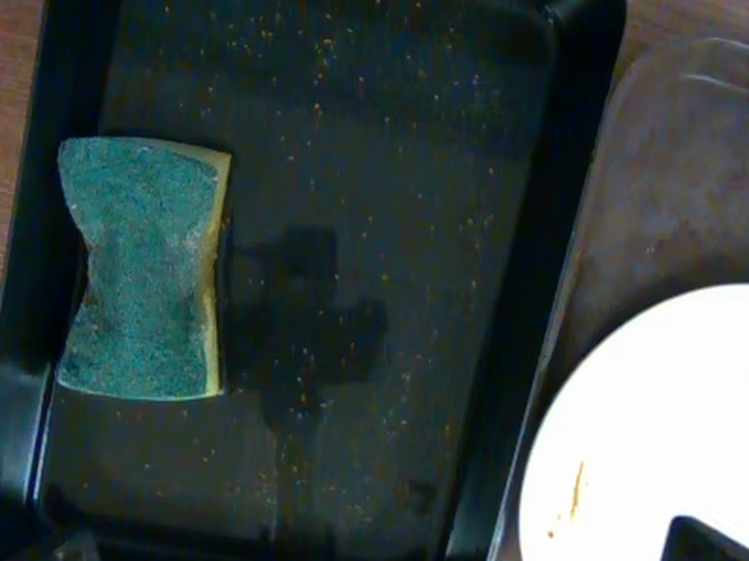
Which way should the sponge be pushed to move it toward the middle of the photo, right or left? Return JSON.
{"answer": "right"}
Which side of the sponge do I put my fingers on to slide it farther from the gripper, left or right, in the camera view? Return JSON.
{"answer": "right"}
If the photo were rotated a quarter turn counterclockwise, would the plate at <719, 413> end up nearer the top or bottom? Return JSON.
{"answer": "top"}
